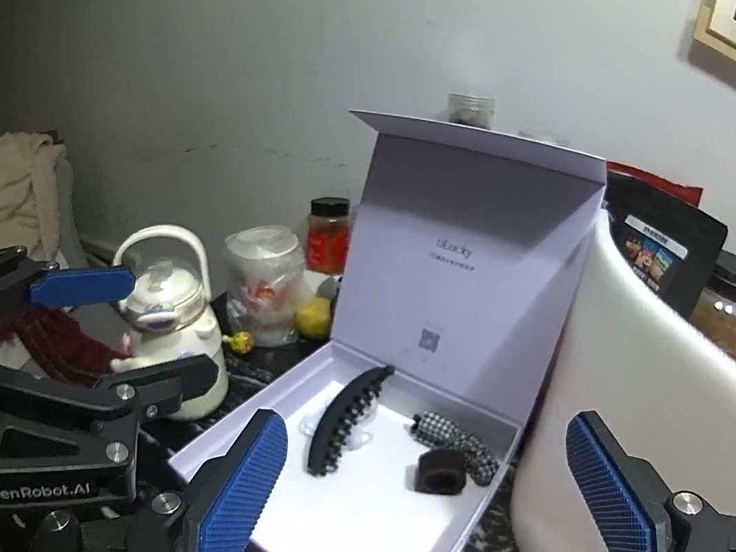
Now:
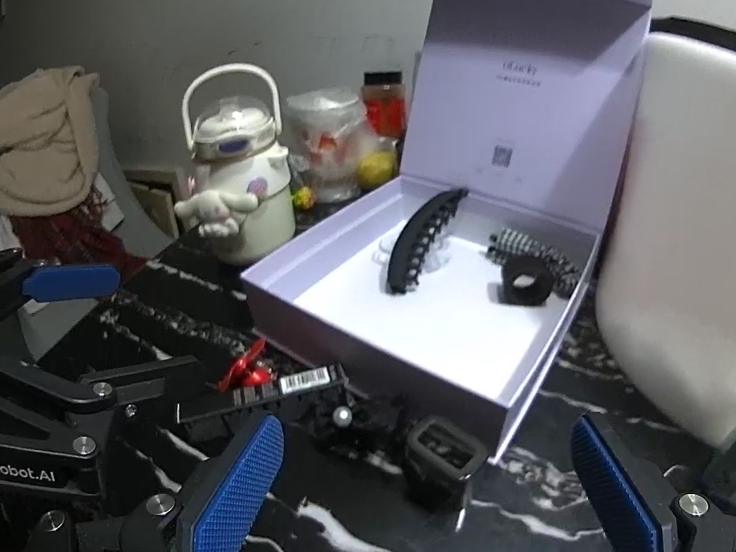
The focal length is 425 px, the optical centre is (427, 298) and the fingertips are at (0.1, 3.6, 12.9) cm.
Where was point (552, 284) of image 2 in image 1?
[468, 475]
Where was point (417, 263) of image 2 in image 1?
[338, 446]
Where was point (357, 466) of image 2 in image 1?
out of view
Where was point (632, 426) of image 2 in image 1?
out of view
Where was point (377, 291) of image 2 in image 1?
[300, 468]
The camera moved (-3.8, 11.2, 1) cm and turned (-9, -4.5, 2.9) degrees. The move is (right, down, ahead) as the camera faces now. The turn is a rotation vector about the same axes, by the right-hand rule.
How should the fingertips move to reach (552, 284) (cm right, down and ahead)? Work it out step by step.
Same point in image 1: (468, 475)
Lens distortion: too large to triangulate
Depth by eye ≈ 35.3 cm
Right of the camera ≈ 10.7 cm
Down from the camera ≈ -1.1 cm
Offset = (right, down, depth) − fingertips = (10.7, -1.1, 35.3) − (0.1, 3.6, 12.9) = (10.6, -4.7, 22.4) cm
If I closed now, would that point be between the fingertips? no
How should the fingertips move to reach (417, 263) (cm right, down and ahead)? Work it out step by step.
Same point in image 1: (338, 446)
Lens distortion: too large to triangulate
Depth by eye ≈ 38.0 cm
Right of the camera = (x − centre x) × depth ÷ focal length = (417 − 427) × 38.0 ÷ 425 = -0.9 cm
Down from the camera = (y − centre y) × depth ÷ focal length = (263 − 298) × 38.0 ÷ 425 = -3.1 cm
Offset = (right, down, depth) − fingertips = (-0.9, -3.1, 38.0) − (0.1, 3.6, 12.9) = (-1.0, -6.7, 25.1) cm
If I closed now, would that point be between the fingertips? no
